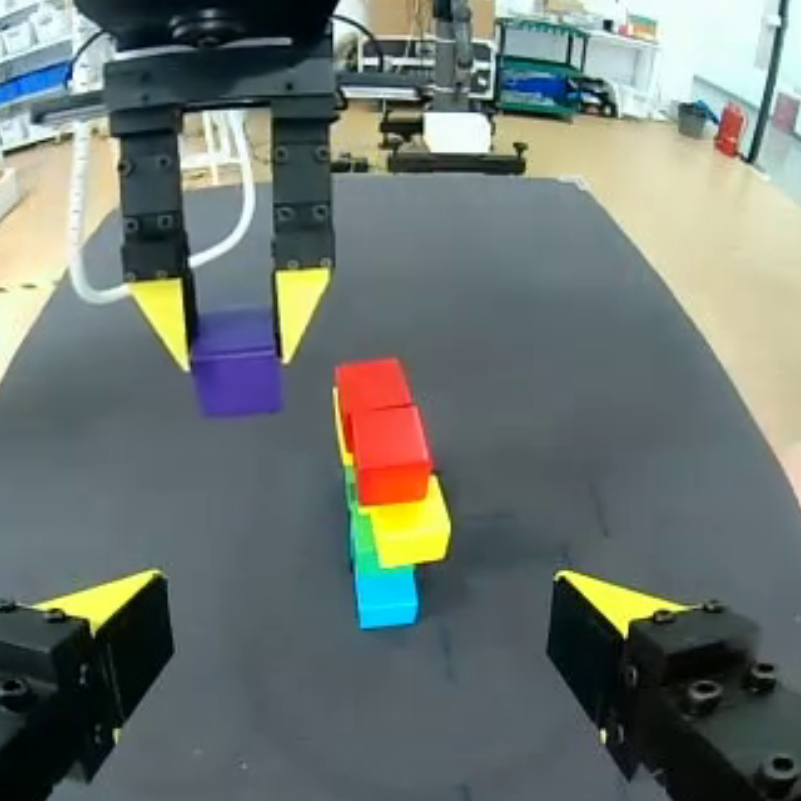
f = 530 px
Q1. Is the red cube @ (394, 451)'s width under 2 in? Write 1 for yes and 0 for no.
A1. 1

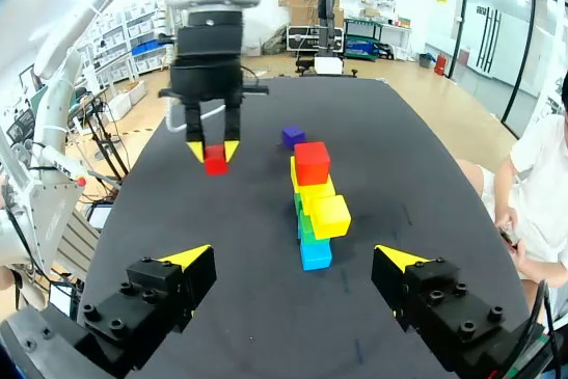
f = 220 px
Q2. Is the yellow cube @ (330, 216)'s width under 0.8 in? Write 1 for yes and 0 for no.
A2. 0

